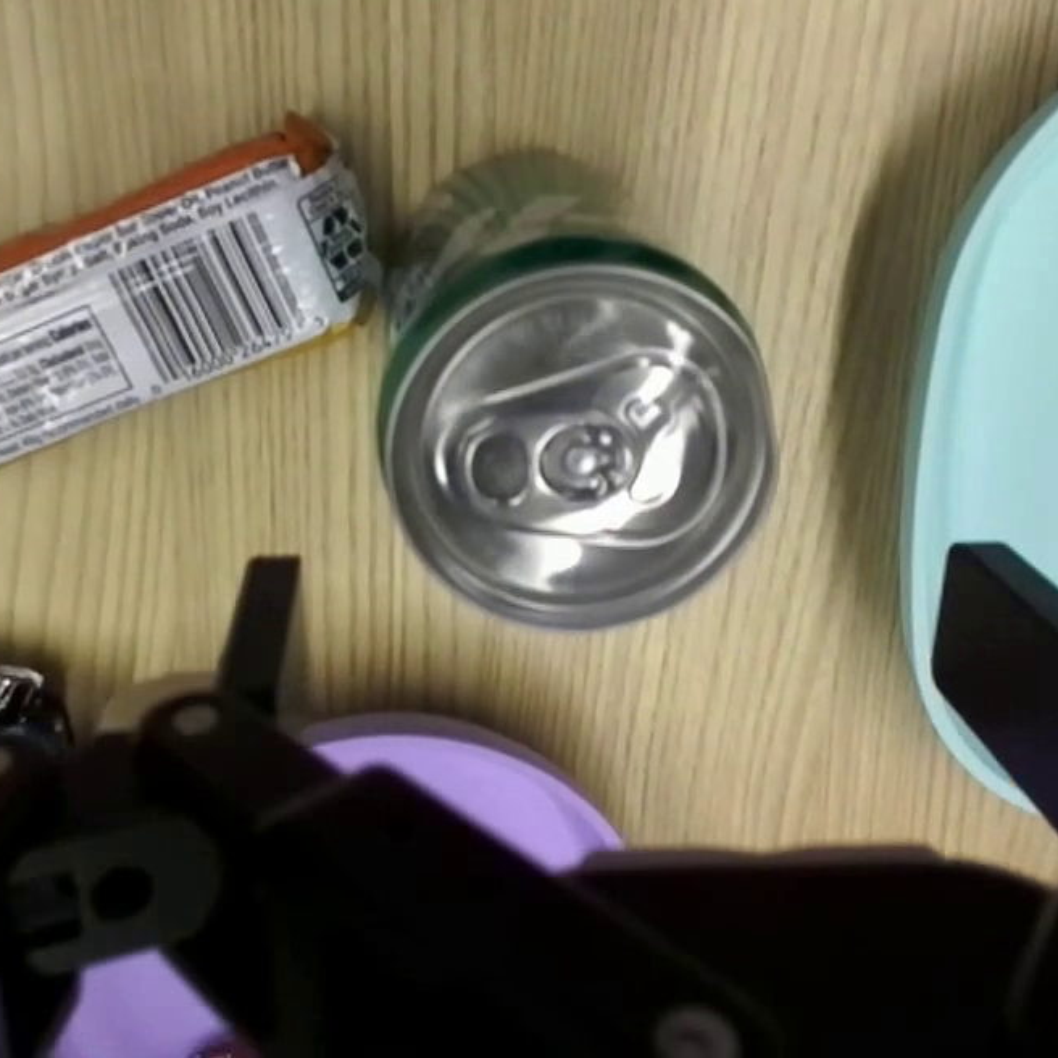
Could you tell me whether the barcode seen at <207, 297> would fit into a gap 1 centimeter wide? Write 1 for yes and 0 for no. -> 0
